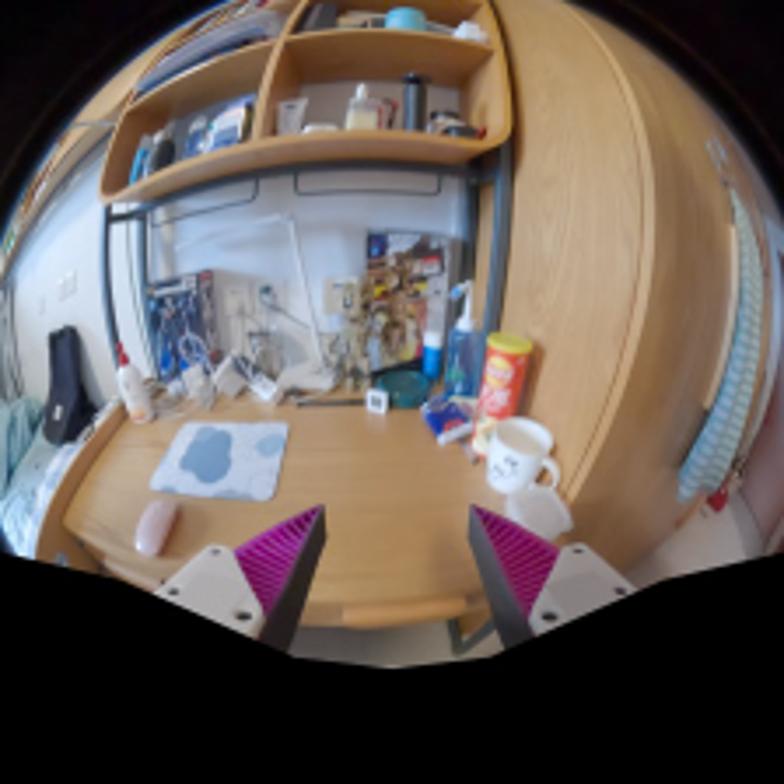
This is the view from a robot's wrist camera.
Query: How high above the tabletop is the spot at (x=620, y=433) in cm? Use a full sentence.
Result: The spot at (x=620, y=433) is 14.2 centimetres above the tabletop.
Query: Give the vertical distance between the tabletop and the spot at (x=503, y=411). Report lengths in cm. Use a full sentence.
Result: Measured up from the tabletop, the spot at (x=503, y=411) is at 7.2 centimetres.
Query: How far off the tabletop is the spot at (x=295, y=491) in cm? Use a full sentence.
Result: Measured up from the tabletop, the spot at (x=295, y=491) is at 0.0 centimetres.
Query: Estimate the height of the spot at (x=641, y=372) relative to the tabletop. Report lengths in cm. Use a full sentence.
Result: Measured up from the tabletop, the spot at (x=641, y=372) is at 24.3 centimetres.
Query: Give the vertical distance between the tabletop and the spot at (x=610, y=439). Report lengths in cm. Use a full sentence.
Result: Relative to the tabletop, the height of the spot at (x=610, y=439) is 13.3 centimetres.
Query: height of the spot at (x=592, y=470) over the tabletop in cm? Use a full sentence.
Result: Relative to the tabletop, the height of the spot at (x=592, y=470) is 7.7 centimetres.
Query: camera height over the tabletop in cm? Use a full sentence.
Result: The camera is 36.0 centimetres above the tabletop.
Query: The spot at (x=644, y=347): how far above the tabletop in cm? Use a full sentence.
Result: Measured up from the tabletop, the spot at (x=644, y=347) is at 27.8 centimetres.
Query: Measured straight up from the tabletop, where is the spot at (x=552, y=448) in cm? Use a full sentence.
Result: Relative to the tabletop, the height of the spot at (x=552, y=448) is 4.4 centimetres.
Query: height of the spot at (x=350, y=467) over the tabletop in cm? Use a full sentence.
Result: The spot at (x=350, y=467) is 0.0 centimetres above the tabletop.
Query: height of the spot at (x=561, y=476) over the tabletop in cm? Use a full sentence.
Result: Measured up from the tabletop, the spot at (x=561, y=476) is at 2.5 centimetres.
